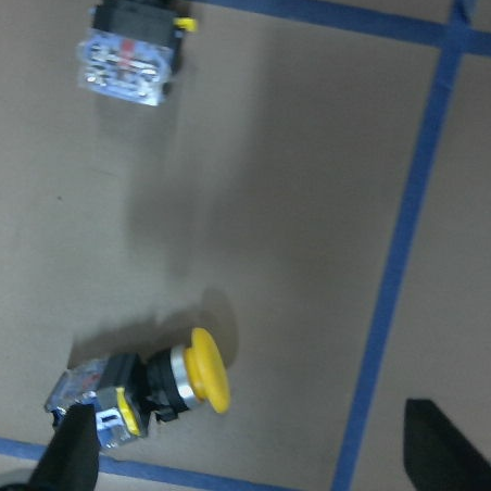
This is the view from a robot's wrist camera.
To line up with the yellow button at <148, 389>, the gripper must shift left.
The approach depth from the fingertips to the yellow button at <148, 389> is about 65 millimetres.
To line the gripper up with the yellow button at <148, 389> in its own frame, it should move 39 millimetres left and 21 millimetres down.
